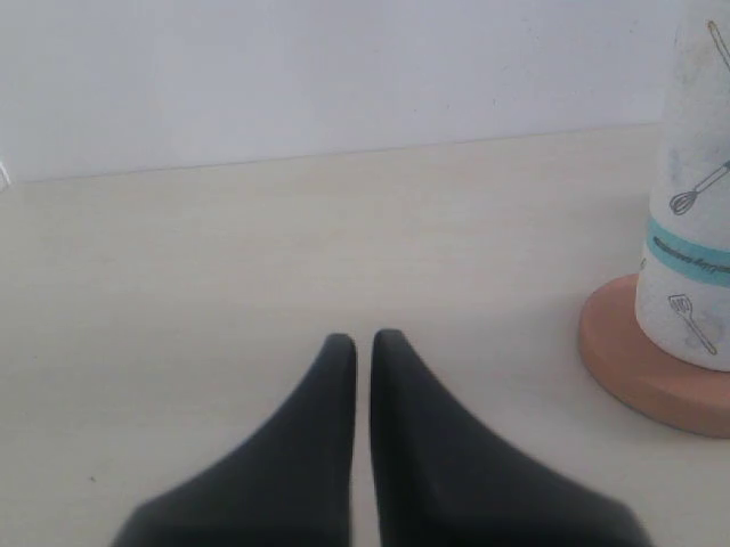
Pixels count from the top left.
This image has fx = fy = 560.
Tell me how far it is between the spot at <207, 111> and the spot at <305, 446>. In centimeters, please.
I'd say 62.2 centimeters.
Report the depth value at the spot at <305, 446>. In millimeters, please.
Around 71 millimeters.
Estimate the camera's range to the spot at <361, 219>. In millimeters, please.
Estimated at 533 millimeters.
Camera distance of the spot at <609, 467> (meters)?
About 0.291 meters from the camera.
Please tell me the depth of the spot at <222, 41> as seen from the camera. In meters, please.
Its depth is about 0.599 meters.
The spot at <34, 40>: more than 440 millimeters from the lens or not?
Yep.
